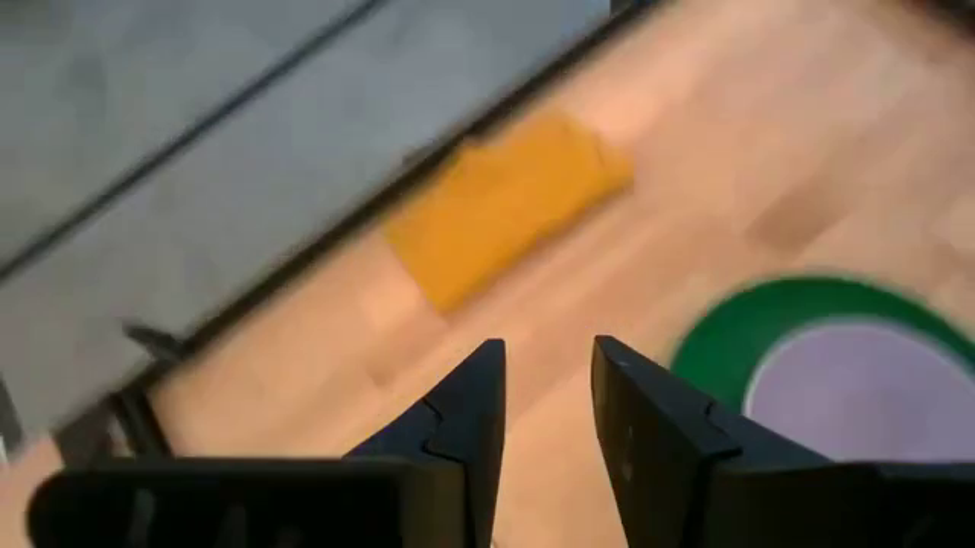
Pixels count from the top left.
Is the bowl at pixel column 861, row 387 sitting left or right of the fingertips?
Right

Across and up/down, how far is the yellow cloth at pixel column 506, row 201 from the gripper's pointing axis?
Right by 0.2 centimetres; down by 3.7 centimetres

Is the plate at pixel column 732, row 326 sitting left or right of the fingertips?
Right

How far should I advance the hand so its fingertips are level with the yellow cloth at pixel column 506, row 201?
37.7 centimetres

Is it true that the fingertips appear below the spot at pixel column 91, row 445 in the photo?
No

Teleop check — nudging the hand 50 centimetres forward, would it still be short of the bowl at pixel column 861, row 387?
No

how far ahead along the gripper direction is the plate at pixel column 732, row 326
27.3 centimetres

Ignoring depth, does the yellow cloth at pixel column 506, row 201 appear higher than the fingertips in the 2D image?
Yes

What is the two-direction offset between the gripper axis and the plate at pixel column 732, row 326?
Right by 18.7 centimetres; down by 12.0 centimetres

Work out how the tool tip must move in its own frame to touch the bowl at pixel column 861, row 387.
Right by 25.8 centimetres; down by 13.9 centimetres; forward by 21.1 centimetres

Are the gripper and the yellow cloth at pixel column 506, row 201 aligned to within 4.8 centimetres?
Yes

